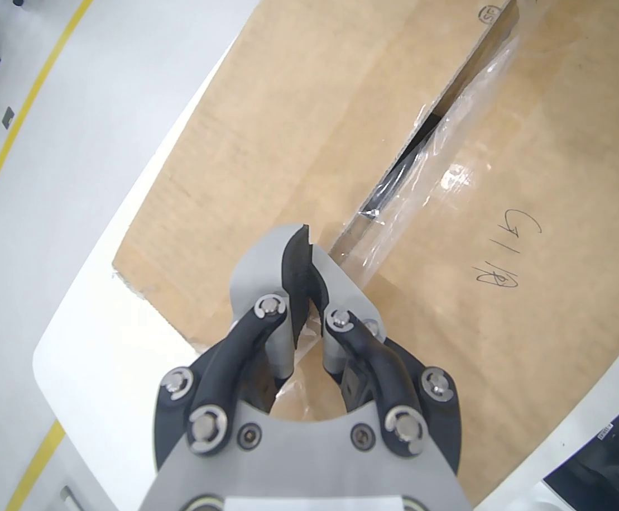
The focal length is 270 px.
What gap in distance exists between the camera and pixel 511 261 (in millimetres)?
116

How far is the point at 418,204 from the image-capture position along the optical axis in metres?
0.126

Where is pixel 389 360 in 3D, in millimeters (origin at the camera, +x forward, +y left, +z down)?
(74, -22, 29)

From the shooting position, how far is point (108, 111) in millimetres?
1218

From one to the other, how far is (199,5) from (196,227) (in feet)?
4.861

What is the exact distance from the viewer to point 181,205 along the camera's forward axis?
164 millimetres

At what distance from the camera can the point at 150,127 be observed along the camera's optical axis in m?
1.150

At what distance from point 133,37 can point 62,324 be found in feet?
4.765

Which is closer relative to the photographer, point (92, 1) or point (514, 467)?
point (514, 467)

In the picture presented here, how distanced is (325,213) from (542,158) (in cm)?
10.1

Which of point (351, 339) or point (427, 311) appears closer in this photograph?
point (351, 339)

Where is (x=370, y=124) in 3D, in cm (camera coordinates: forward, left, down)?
(13.1, -3.1, -6.6)

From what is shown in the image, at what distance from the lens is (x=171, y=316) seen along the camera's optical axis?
167mm

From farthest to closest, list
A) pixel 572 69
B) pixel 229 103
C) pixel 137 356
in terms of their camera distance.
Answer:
pixel 137 356 → pixel 229 103 → pixel 572 69

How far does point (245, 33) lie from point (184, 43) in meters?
1.345

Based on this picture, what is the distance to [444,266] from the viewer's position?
0.124 meters

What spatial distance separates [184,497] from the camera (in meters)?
0.055

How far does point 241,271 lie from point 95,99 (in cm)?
174.0

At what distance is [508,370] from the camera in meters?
0.118

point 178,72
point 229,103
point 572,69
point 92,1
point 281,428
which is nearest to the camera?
point 281,428

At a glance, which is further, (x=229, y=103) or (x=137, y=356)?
(x=137, y=356)

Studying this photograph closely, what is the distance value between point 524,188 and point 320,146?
0.319 ft

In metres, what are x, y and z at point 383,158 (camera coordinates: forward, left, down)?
(0.130, -0.036, -0.048)
